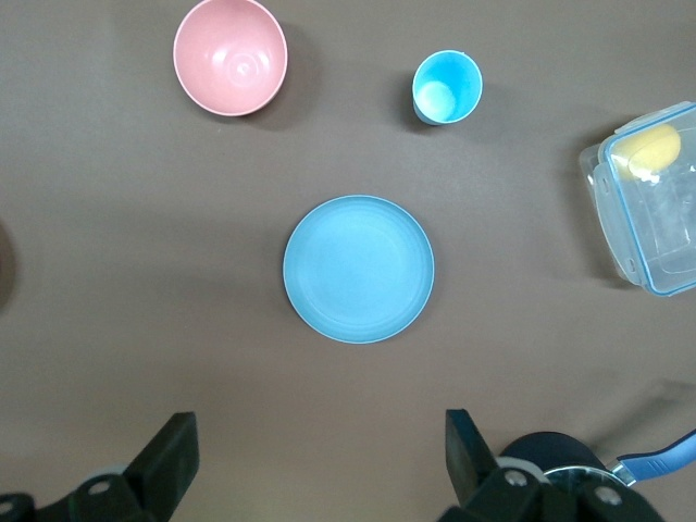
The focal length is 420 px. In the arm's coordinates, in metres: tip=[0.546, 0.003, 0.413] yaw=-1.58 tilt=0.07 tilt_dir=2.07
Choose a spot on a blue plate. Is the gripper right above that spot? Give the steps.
Blue plate: pixel (359, 265)
Going straight down, the gripper lands at: (357, 261)
Error right in the picture ~ 0.002 m
Error up in the picture ~ -0.006 m
Picture right, in the arm's axes = (cos(yaw), sin(yaw)) = (cos(-1.58), sin(-1.58)) = (-0.009, -1.000)
Picture up, in the arm's axes = (-sin(yaw), cos(yaw)) = (1.000, -0.009)
Move = error right * picture right + error up * picture up = 0.002 * (-0.009, -1.000) + (-0.006) * (1.000, -0.009) = (-0.006, -0.002) m
Goal = tip + move = (0.546, 0.003) + (-0.006, -0.002) = (0.540, 0.001) m
Length of the move = sqrt((-0.006)**2 + (-0.002)**2) = 0.006 m
Lined up (within 0.02 m)? 0.006 < 0.02, so yes
